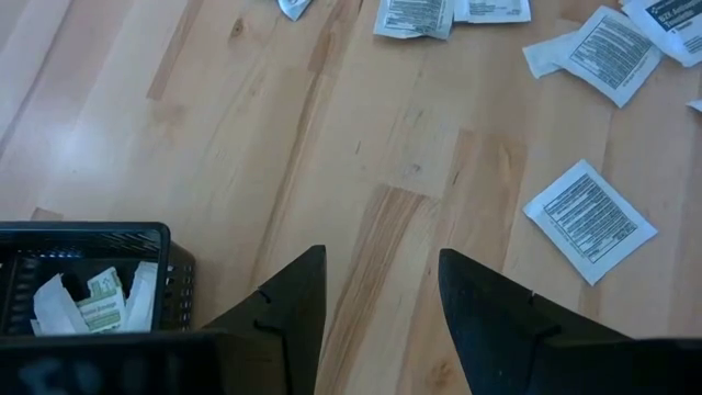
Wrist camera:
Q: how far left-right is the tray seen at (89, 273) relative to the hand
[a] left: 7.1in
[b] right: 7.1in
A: [a] left: 7.1in
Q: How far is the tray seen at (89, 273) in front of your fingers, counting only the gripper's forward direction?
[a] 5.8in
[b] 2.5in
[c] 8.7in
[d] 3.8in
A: [d] 3.8in
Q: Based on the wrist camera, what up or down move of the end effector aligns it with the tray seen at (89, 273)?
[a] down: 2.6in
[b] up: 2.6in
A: [a] down: 2.6in
